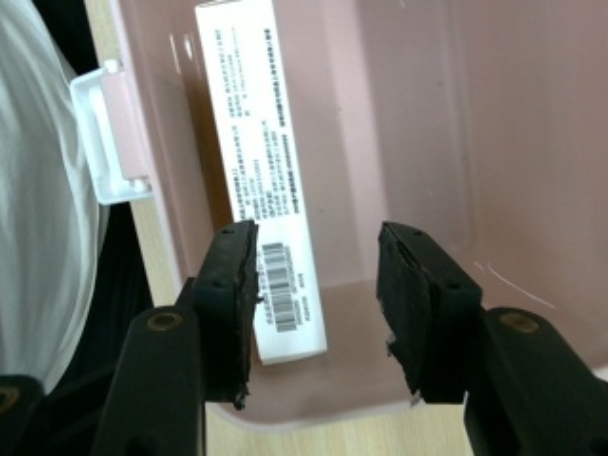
Seen from the camera, the point at column 563, row 76 lies at a depth of 167 mm.
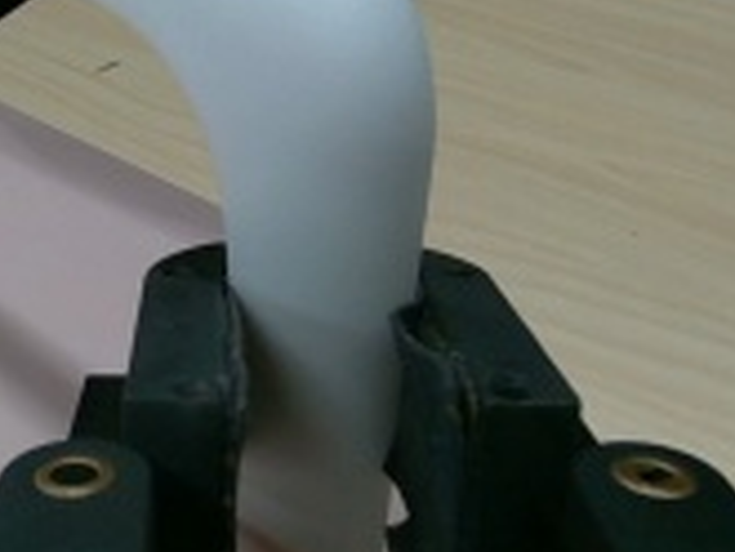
Seen from the camera, the point at column 340, row 91 lies at a depth of 79 mm.
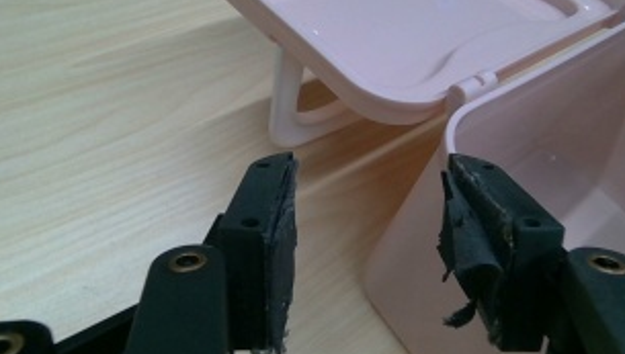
Seen from the camera, the pink box at pixel column 605, row 156 lies at a depth of 305 mm.
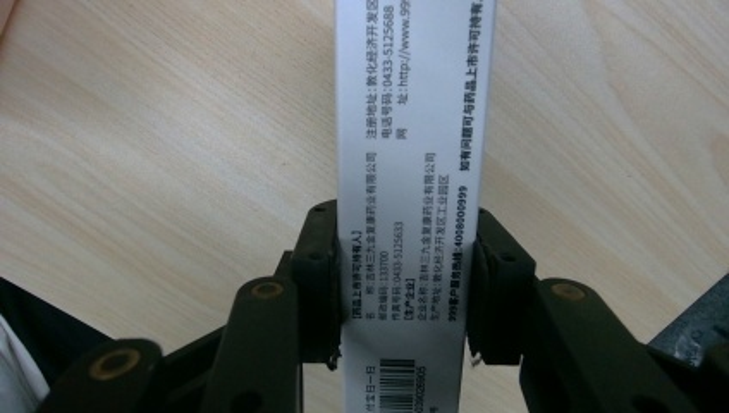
Seen from the camera, the carton at pixel column 413, row 172 lies at a depth of 79 mm.
